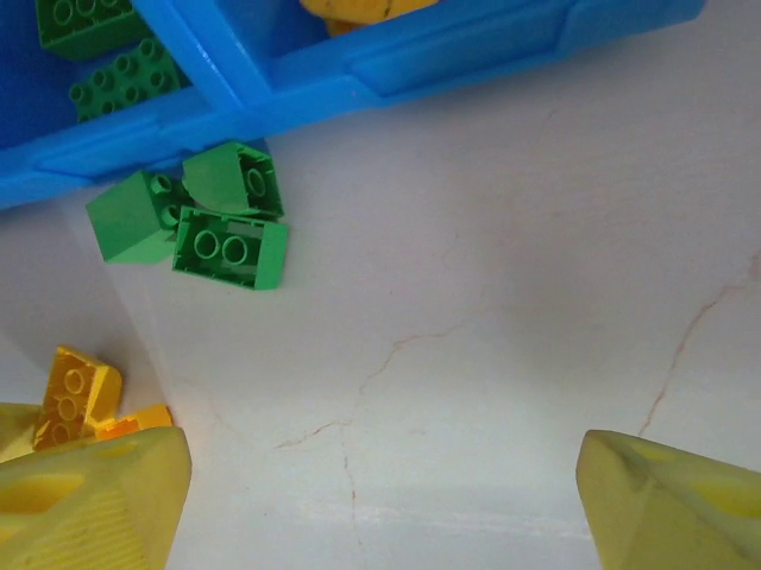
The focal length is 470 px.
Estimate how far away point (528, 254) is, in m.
0.193
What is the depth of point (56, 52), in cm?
24.6
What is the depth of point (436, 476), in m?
0.208
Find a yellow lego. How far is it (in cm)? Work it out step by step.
Location: (83, 394)
Opposite edges: (45, 397), (115, 415)
Size in the image = sqrt((115 - 45)^2 + (415 - 397)^2) = 72 px
Real size ≈ 4.0 cm
Depth = focal length * real size / size in the image = 470 * 4.0 / 72 = 26.1 cm
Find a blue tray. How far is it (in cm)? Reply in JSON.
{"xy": [268, 74], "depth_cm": 16.2}
